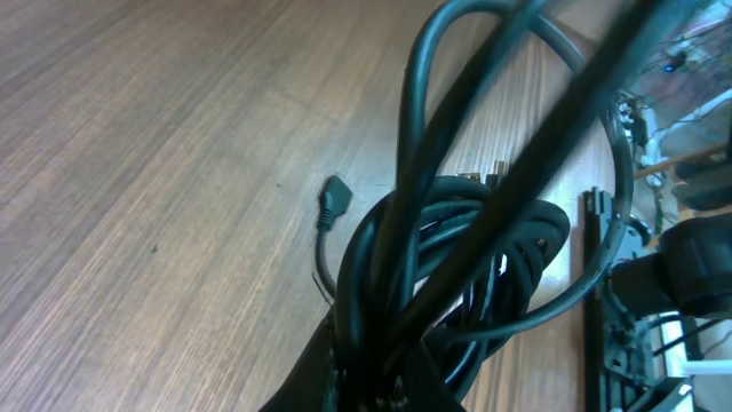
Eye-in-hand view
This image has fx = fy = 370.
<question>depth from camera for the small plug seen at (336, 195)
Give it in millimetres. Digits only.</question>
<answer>396</answer>
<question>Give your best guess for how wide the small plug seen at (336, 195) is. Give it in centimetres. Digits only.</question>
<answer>3.0</answer>
